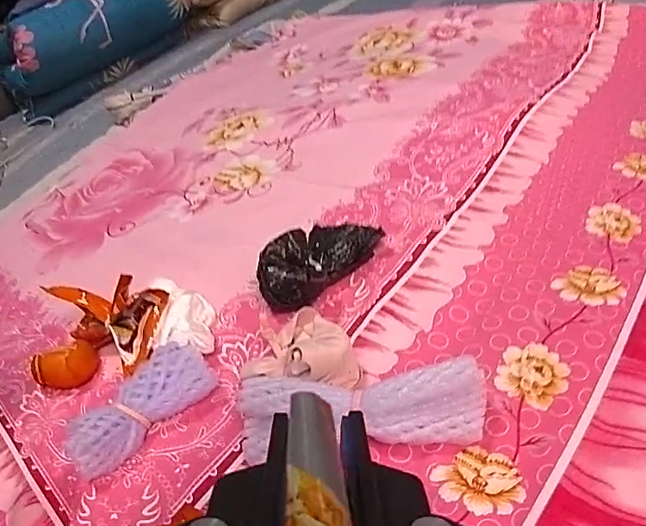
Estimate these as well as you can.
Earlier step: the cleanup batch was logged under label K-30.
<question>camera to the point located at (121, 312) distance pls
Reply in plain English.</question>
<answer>It's roughly 44.3 cm from the lens.</answer>
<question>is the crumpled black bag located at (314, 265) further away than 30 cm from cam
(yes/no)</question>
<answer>yes</answer>
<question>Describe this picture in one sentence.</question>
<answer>A gripper is over a pink floral cloth on which lie a crumpled black plastic bag, purple foam netting, a beige bundle, something white and crumpled, and some orange-brown peel-like scraps.</answer>
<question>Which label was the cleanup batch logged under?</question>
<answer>Label K-30</answer>
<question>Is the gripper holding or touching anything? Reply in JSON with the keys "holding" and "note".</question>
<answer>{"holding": "unclear", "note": "a shiny silvery piece with a yellow patterned part is visible between the jaws, but it is not clear whether it is held or part of the gripper"}</answer>
